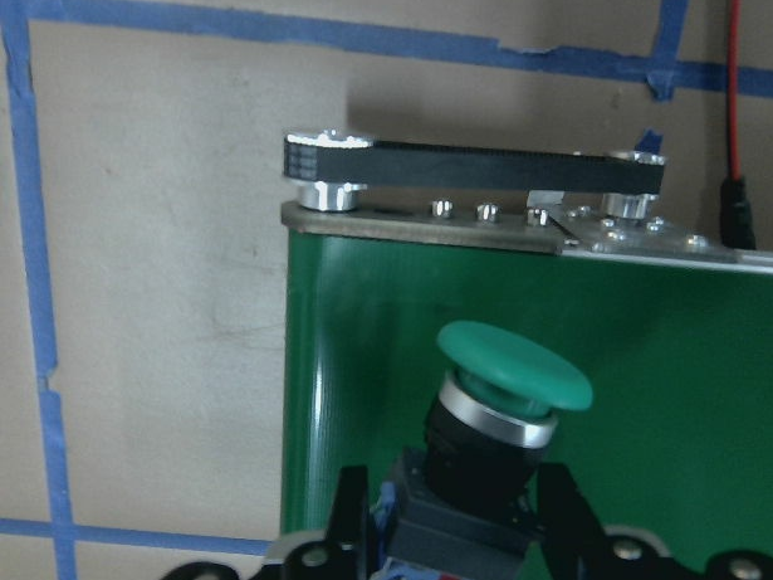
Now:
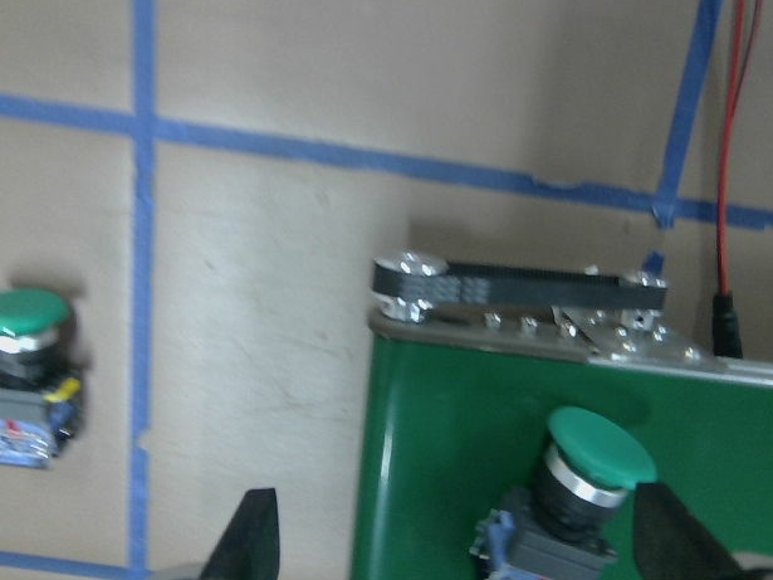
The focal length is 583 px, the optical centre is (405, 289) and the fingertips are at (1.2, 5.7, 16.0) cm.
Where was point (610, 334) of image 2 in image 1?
[593, 225]
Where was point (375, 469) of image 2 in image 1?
[301, 400]
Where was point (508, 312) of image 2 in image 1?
[463, 200]
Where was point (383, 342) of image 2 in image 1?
[298, 238]
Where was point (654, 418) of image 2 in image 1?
[649, 321]
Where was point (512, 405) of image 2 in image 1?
[467, 311]
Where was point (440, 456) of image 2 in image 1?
[379, 379]
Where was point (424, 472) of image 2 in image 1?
[360, 399]
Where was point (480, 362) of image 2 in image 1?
[422, 258]
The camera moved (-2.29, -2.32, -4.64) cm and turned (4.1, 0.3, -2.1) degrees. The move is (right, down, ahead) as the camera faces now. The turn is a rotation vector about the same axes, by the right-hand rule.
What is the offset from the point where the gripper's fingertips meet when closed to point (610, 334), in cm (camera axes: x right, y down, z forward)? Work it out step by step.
In image 1: (593, 225)
Lens distortion: small
With the camera's turn undone = (593, 225) rotated by (-4.1, -0.3, 2.1) degrees = (590, 274)
Disparity in y = 274 - 334 = -60 px
Pixels from centre = 274 - 289 = -15 px
Depth = (focal length × move down - pixels from centre × move ahead) / disparity = (583 × (-2.32) - (-15) × (-4.64)) / (-60) = (-1352.56 - 69.6) / (-60) = -1422.16 / (-60) = 23.7 cm
Right of the camera = (x - centre x) × depth / focal length = (610 - 405) × 23.7 / 583 = 8.3 cm
Down from the camera = (y - centre y) × depth / focal length = (334 - 289) × 23.7 / 583 = 1.8 cm
From the fingertips = (right, down, depth) - fingertips = (8.3, 1.8, 23.7) - (1.2, 5.7, 16.0) = (7.1, -3.9, 7.7) cm
Would closing now pinch that exact spot? no
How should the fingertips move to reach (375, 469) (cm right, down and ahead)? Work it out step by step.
In image 1: (301, 400)
Lens distortion: small
With the camera's turn undone = (301, 400) rotated by (-4.1, -0.3, 2.1) degrees = (291, 440)
Disparity in x = 291 - 375 = -84 px
Pixels from centre = 291 - 405 = -114 px
Depth = (focal length × move right - pixels from centre × move ahead) / disparity = (583 × (-2.29) - (-114) × (-4.64)) / (-84) = (-1335.07 - 528.96) / (-84) = -1864.03 / (-84) = 22.2 cm
Right of the camera = (x - centre x) × depth / focal length = (375 - 405) × 22.2 / 583 = -1.1 cm
Down from the camera = (y - centre y) × depth / focal length = (469 - 289) × 22.2 / 583 = 6.9 cm
From the fingertips = (right, down, depth) - fingertips = (-1.1, 6.9, 22.2) - (1.2, 5.7, 16.0) = (-2.3, 1.2, 6.2) cm
Would closing now pinch that exact spot? no
